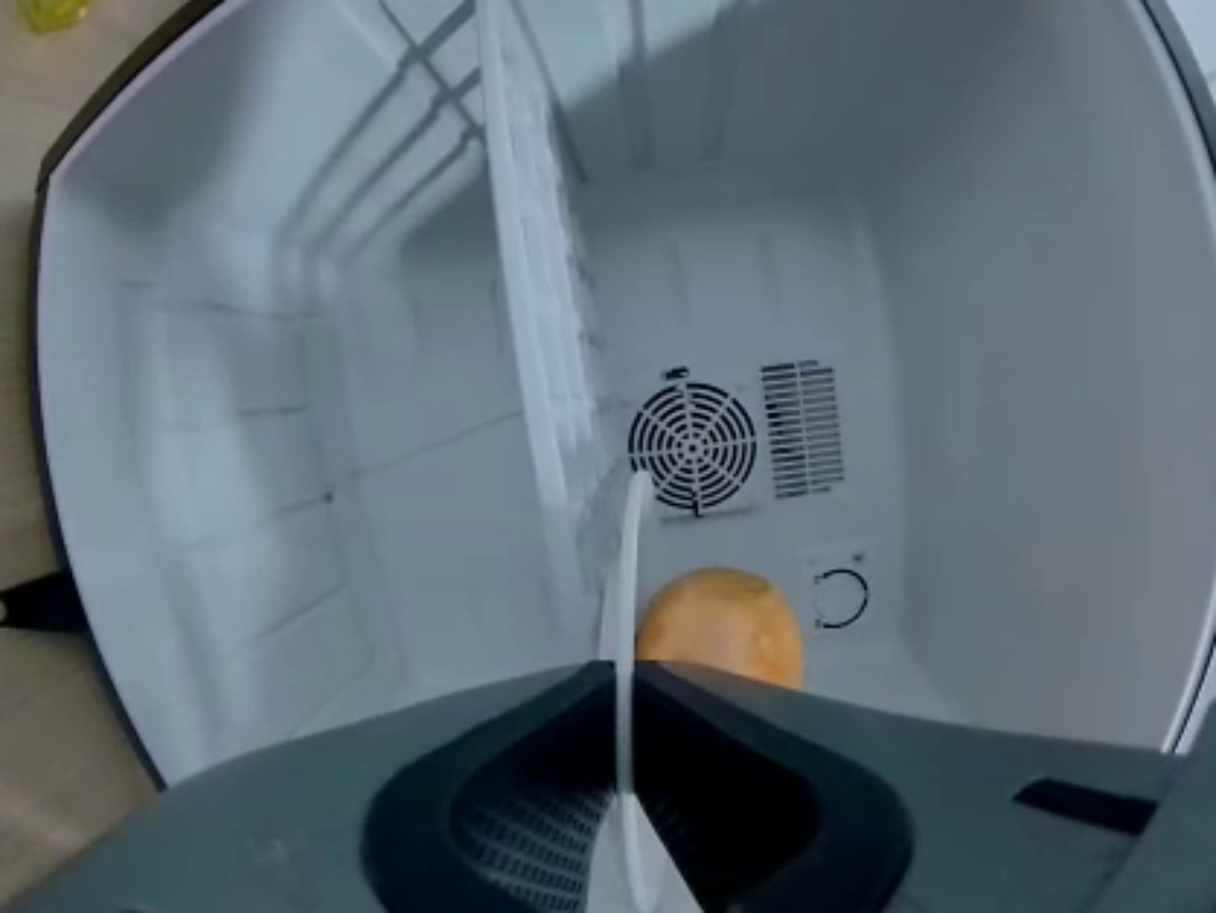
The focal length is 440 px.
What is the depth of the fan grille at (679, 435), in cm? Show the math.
True span ~ 8.1 cm
Opposite edges: (643, 408), (742, 484)
Apparent span = sqrt((742 - 643)**2 + (484 - 408)**2) = 125 px
Distance = focal length * true span / apparent span = 440 * 8.1 / 125 = 28.5 cm
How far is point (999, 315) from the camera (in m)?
0.151
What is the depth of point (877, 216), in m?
0.231
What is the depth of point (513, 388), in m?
0.275
